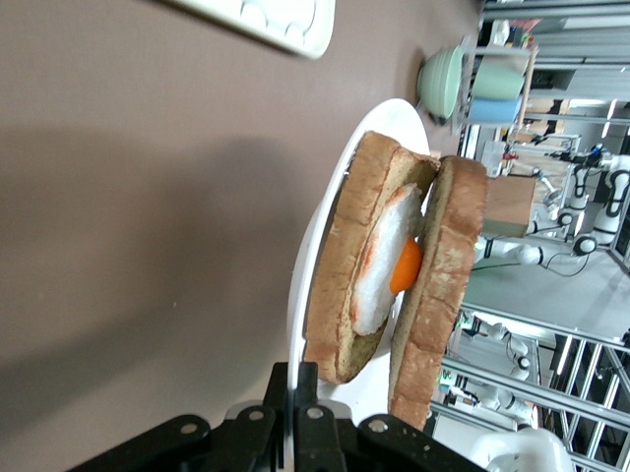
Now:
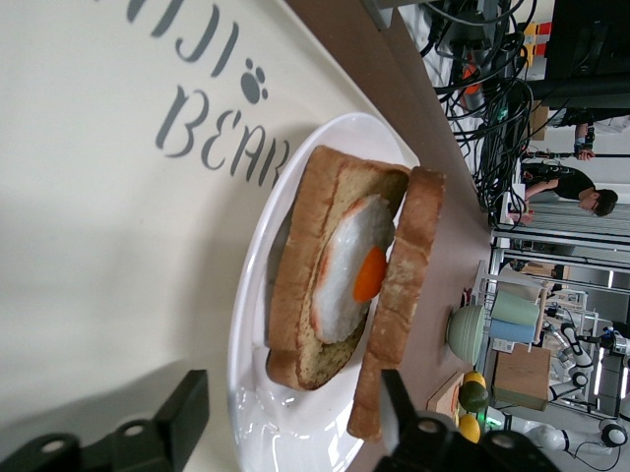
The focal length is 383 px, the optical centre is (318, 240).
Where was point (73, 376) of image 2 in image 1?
out of view
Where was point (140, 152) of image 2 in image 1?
out of view
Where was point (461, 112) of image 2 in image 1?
out of view
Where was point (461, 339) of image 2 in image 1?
[431, 85]
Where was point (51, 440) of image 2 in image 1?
on the gripper
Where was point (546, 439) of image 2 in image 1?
[523, 255]
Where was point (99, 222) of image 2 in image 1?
out of view
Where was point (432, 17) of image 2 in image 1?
out of view
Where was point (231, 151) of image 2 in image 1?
out of view
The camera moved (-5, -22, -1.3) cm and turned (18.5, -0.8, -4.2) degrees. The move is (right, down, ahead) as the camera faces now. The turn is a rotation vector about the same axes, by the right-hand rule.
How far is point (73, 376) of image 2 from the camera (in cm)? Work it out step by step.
Match in image 1: out of view, so can't triangulate
Estimated depth ~ 12.0 cm
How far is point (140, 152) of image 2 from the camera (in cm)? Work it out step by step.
Match in image 1: out of view, so can't triangulate
Estimated depth ~ 13.2 cm
